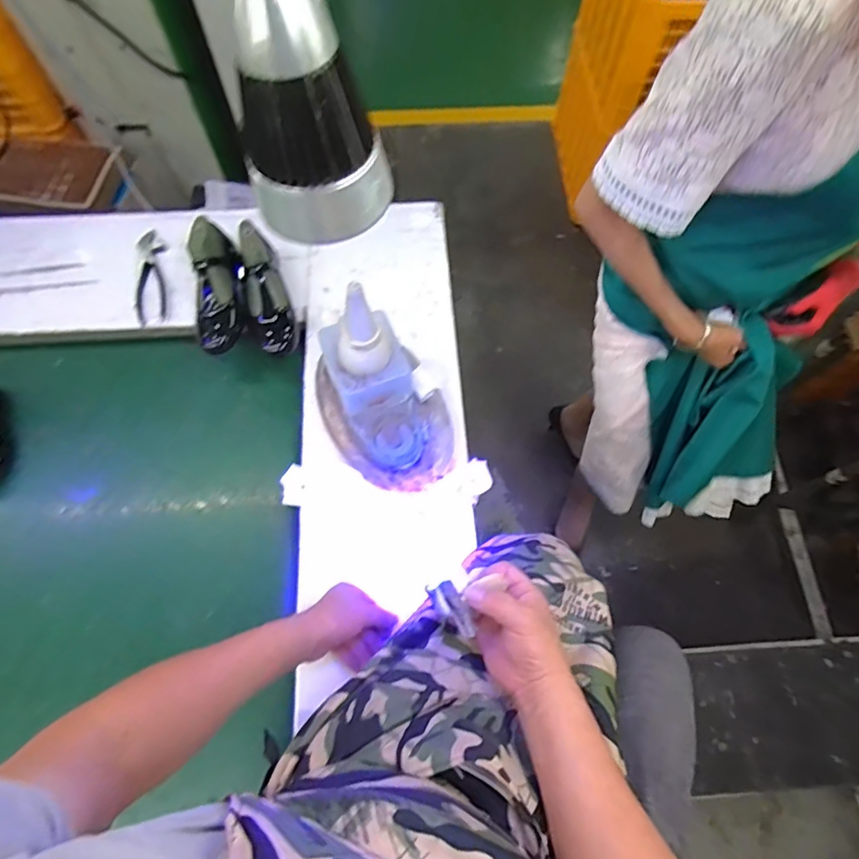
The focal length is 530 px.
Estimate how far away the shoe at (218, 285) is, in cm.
86.2
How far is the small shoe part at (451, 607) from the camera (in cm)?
51.9
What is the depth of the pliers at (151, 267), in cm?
93.3
